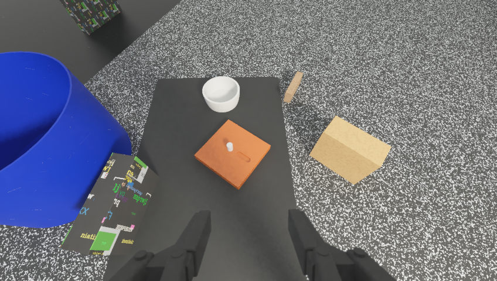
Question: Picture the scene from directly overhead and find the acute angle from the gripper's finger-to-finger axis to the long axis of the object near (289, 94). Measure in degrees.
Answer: 62 deg

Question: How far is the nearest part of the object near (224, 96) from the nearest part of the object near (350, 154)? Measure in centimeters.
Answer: 19.9 centimetres

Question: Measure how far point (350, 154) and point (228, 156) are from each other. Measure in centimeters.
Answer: 22.0 centimetres

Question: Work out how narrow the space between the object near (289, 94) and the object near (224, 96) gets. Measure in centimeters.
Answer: 10.6 centimetres

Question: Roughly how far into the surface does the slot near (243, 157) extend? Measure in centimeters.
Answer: 0.4 centimetres

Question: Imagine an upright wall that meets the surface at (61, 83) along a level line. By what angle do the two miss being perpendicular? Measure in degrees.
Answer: 90 deg

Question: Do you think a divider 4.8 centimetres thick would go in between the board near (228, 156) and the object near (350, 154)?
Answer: yes

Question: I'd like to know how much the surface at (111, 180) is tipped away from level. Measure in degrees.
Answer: 0 deg

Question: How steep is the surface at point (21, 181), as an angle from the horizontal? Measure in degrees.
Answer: 90 deg

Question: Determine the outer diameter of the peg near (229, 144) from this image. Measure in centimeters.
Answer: 1.2 centimetres

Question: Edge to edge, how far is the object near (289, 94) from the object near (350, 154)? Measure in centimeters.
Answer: 11.8 centimetres

